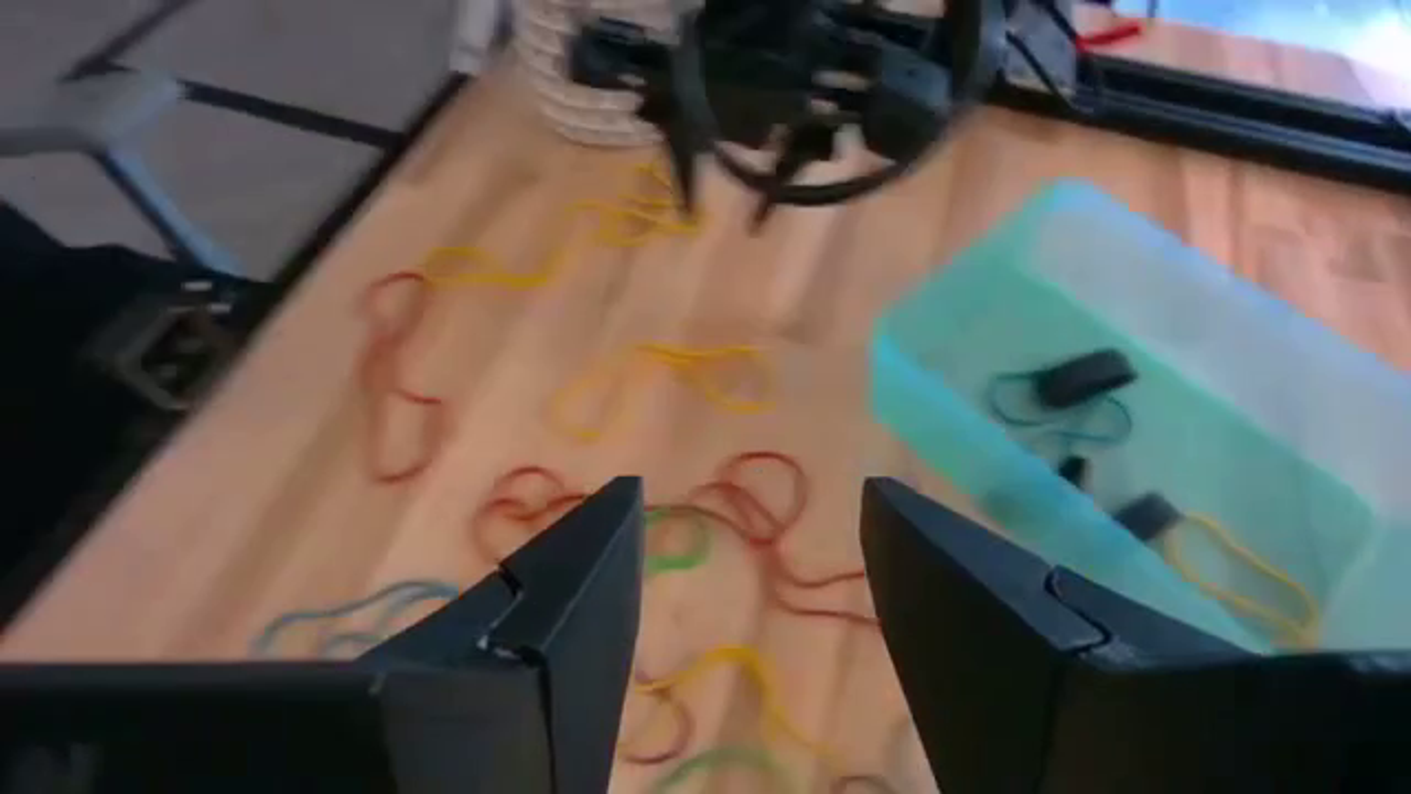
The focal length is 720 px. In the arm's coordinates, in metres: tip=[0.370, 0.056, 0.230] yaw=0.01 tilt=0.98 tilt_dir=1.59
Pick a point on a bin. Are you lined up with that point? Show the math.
Bin: at (1167, 420)
Spot straight below the gripper: (730, 765)
Gap right in the image ≈ 0.253 m
Gap up in the image ≈ 0.178 m
Image right, in the arm's axes = (cos(yaw), sin(yaw)) = (cos(0.01), sin(0.01)) = (1.000, 0.010)
Image up, in the arm's axes = (-sin(yaw), cos(yaw)) = (-0.010, 1.000)
Move = gap right × image right + gap up × image up = 0.253 × (1.000, 0.010) + 0.178 × (-0.010, 1.000) = (0.251, 0.181) m
New position = tip + move = (0.370, 0.056) + (0.251, 0.181) = (0.621, 0.237) m
Distance to move = √(0.251² + 0.181²) = 0.309 m
Lined up (within 0.02 m)? 0.309 ≥ 0.02, so no
